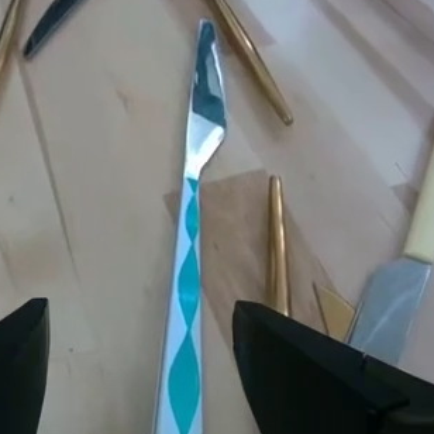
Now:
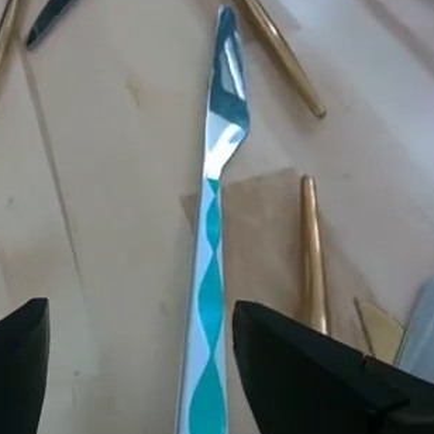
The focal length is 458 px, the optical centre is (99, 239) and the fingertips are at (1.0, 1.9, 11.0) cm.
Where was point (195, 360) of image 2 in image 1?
[174, 336]
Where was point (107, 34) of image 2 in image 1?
[98, 45]
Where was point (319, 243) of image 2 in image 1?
[283, 235]
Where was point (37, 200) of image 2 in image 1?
[35, 198]
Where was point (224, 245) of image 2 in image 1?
[201, 237]
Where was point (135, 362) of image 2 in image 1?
[123, 340]
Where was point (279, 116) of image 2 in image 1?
[252, 122]
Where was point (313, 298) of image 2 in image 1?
[278, 283]
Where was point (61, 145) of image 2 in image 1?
[56, 149]
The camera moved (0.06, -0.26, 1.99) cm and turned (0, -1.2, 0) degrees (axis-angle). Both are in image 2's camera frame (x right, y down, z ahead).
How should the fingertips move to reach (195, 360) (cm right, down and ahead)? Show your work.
In image 1: (174, 336)
Lens distortion: small
Without the rotation = (174, 336) rotated by (0, 1.2, 0) degrees = (184, 336)
Parallax in y = 336 − 360 = -24 px
Pixels from centre = 336 − 239 = 97 px
Depth = (focal length × move down − pixels from centre × move ahead) / parallax = (458 × (-0.26) − 97 × 1.99) / (-24) = (-119.08 − 193.03) / (-24) = -312.11 / (-24) = 13.0 cm
Right of the camera = (x − centre x) × depth / focal length = (195 − 99) × 13.0 / 458 = 2.7 cm
Down from the camera = (y − centre y) × depth / focal length = (360 − 239) × 13.0 / 458 = 3.4 cm
From the fingertips = (right, down, depth) − fingertips = (2.7, 3.4, 13.0) − (1.0, 1.9, 11.0) = (1.7, 1.5, 2.0) cm
Between the fingers? no
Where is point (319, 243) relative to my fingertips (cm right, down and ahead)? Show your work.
In image 1: (283, 235)
Lens distortion: small
Without the rotation = (283, 235) rotated by (0, 1.2, 0) degrees = (294, 235)
Parallax in x = 294 − 319 = -25 px
Pixels from centre = 294 − 99 = 195 px
Depth = (focal length × move right − pixels from centre × move ahead) / parallax = (458 × 0.06 − 195 × 1.99) / (-25) = (27.48 − 388.05) / (-25) = -360.57 / (-25) = 14.4 cm
Right of the camera = (x − centre x) × depth / focal length = (319 − 99) × 14.4 / 458 = 6.9 cm
Down from the camera = (y − centre y) × depth / focal length = (243 − 239) × 14.4 / 458 = 0.1 cm
From the fingertips = (right, down, depth) − fingertips = (6.9, 0.1, 14.4) − (1.0, 1.9, 11.0) = (5.9, -1.8, 3.4) cm
Between the fingers? no
